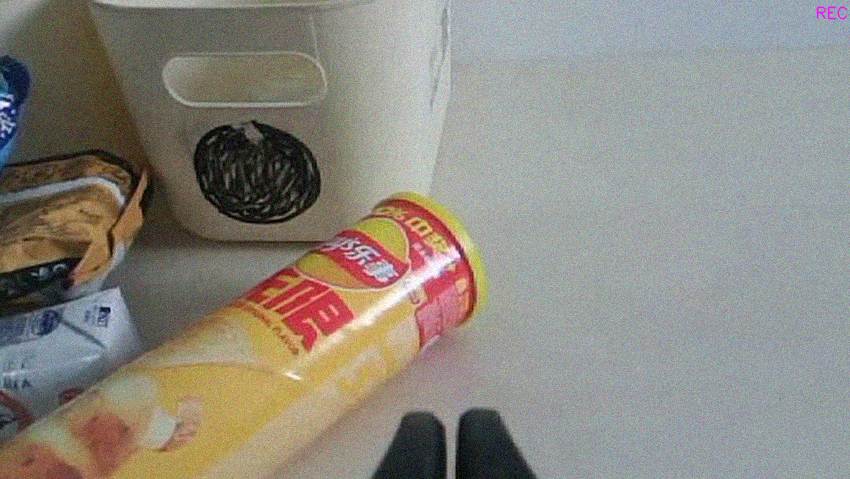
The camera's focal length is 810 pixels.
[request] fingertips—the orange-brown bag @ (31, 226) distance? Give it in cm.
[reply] 30.9
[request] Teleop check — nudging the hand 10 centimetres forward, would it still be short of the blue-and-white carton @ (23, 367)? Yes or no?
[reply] Yes.
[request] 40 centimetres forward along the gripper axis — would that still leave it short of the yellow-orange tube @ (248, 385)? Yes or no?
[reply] No.
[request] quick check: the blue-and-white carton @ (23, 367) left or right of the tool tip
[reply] left
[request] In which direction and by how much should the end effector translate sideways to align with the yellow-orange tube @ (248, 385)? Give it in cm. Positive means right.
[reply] -7.3
